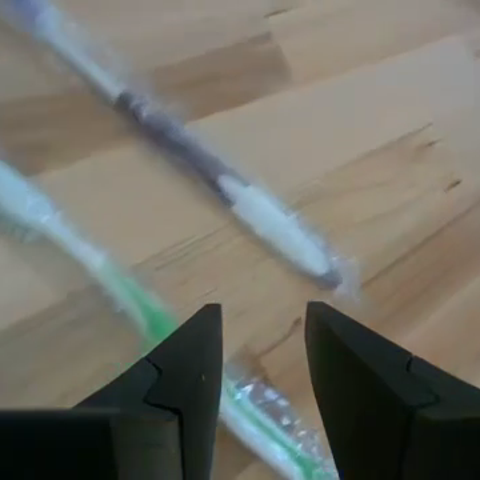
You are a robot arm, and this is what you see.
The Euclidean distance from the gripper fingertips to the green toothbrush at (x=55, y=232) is 0.085 metres.
